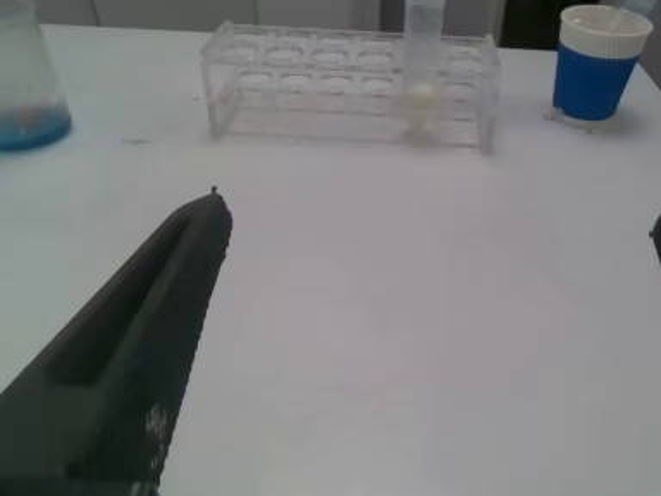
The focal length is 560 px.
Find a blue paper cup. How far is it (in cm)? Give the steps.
Location: (603, 31)
Endpoints: (596, 119), (608, 7)
Apparent size = sqrt((608 - 596)^2 + (119 - 7)^2) = 113 px
Physical size: about 10.0 cm
Depth = focal length * physical size / apparent size = 560 * 10.0 / 113 = 49.6 cm
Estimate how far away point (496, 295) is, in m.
0.344
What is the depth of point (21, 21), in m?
0.399
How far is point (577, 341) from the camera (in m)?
0.318
